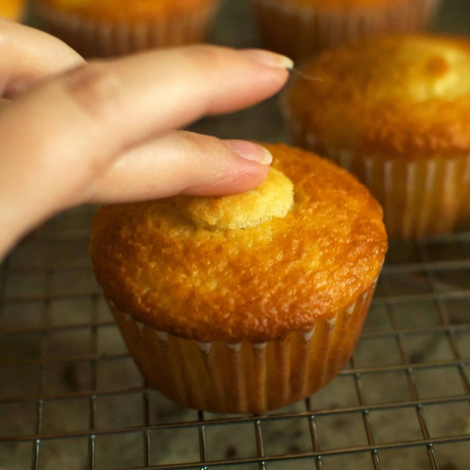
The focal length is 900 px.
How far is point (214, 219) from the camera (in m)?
0.213
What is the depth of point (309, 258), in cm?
21.2
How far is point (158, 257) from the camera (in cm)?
21.4
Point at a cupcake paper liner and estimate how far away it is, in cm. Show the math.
Location: (245, 363)
Opposite edges: (139, 369), (350, 354)
Apparent size = √((350 − 139)² + (369 − 354)²) = 212 px
Actual size ≈ 5.2 cm
Distance = focal length × actual size ÷ apparent size = 900 × 5.2 ÷ 212 = 22.1 cm
